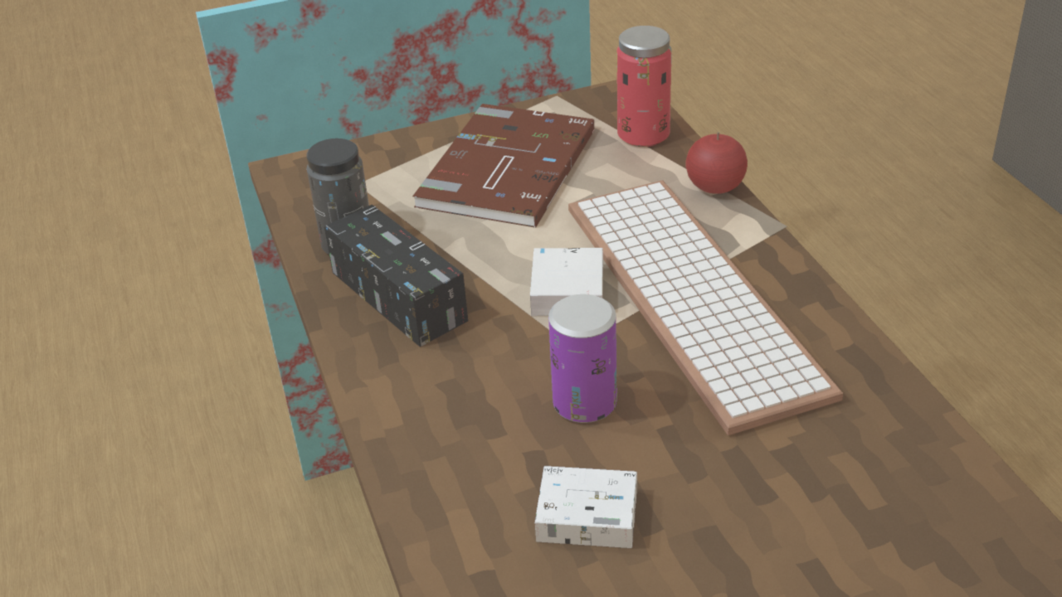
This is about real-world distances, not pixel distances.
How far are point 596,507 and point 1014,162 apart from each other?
228.7cm

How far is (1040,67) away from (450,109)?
5.175 ft

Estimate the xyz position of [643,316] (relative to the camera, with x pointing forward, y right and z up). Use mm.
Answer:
(1411, 126, -20)

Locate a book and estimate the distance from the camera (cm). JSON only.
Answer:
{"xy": [505, 165], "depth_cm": 163.8}

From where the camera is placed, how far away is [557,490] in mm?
1173

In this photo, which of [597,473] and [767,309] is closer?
[597,473]

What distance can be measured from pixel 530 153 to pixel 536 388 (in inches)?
17.24

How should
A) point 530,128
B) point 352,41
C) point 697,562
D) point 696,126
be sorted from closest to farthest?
point 697,562 < point 530,128 < point 352,41 < point 696,126

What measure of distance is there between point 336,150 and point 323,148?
0.056 feet

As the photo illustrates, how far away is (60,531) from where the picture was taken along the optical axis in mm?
2335

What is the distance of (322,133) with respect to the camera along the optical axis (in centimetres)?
198.6

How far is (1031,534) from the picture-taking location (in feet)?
3.740

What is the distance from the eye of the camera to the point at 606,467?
1.231 metres

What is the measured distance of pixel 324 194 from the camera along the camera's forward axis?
146.3cm

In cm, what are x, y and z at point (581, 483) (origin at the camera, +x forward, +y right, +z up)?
(117.8, 4.7, -17.4)

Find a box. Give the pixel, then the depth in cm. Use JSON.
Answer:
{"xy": [564, 276], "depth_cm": 142.4}

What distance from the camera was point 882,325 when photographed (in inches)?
105.59

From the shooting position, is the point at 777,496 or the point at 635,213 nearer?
the point at 777,496

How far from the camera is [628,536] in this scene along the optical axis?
113.9cm
